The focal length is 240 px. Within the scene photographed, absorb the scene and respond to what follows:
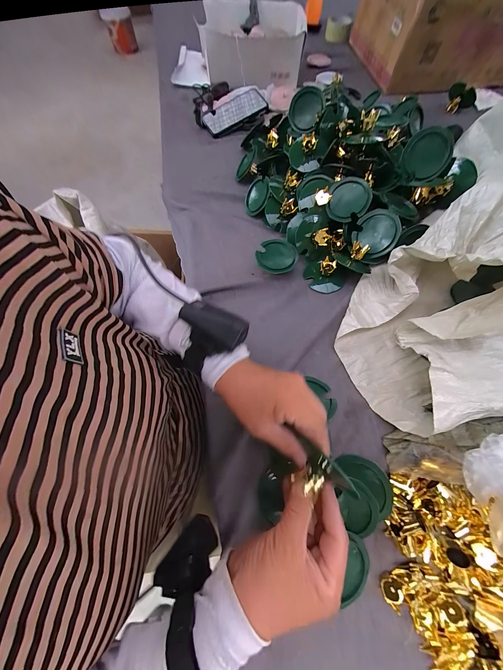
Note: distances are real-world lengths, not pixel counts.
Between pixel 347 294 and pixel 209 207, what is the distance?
13.77 inches

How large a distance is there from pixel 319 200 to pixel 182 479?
1.655ft

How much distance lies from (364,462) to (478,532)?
14.1 cm

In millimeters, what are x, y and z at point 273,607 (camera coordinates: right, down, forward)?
(17, 206, 178)

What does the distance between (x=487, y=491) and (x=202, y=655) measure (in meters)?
0.272

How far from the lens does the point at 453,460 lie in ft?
0.920

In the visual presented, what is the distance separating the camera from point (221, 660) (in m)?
0.172

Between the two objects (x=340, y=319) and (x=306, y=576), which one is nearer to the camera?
(x=306, y=576)

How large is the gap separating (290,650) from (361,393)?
0.299m

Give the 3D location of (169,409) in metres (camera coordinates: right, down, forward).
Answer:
(-0.095, 0.087, 0.272)

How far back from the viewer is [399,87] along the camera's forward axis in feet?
2.164

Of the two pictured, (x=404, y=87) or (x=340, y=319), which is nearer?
(x=340, y=319)

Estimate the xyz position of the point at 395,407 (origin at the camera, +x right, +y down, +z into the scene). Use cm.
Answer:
(21.4, 10.8, 35.0)

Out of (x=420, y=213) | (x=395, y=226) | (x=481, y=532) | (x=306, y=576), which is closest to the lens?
(x=306, y=576)

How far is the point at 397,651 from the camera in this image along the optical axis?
25.6 centimetres

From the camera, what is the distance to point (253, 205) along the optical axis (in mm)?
497

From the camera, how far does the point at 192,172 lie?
0.878m

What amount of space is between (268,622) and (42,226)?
36.0 cm

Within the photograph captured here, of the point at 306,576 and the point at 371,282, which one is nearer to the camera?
the point at 306,576

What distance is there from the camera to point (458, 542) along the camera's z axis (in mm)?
277

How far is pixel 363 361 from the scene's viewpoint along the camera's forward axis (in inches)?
14.82

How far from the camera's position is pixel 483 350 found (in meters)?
0.326

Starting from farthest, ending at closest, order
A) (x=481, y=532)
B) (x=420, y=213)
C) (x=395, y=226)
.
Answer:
(x=420, y=213), (x=395, y=226), (x=481, y=532)
